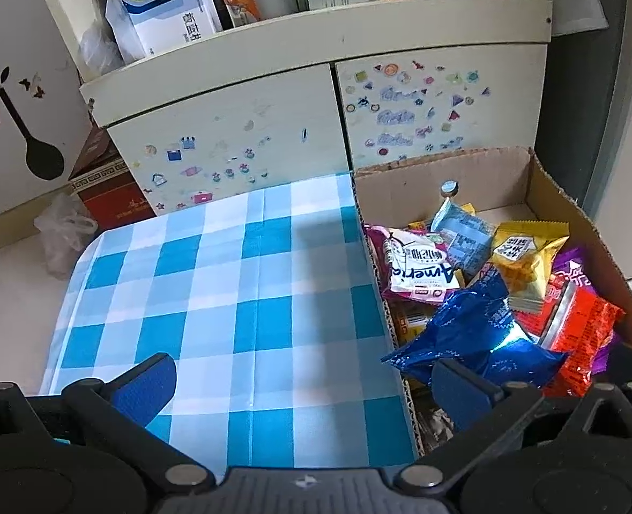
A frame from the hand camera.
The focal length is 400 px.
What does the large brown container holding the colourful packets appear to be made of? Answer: It appears to be made of cardboard.
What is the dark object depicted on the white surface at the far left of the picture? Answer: A black spoon or ladle shape
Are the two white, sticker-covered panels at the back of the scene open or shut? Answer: Both panels are shut.
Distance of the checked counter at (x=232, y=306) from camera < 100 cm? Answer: Yes.
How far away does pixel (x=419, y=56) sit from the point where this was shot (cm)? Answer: 38.4 cm.
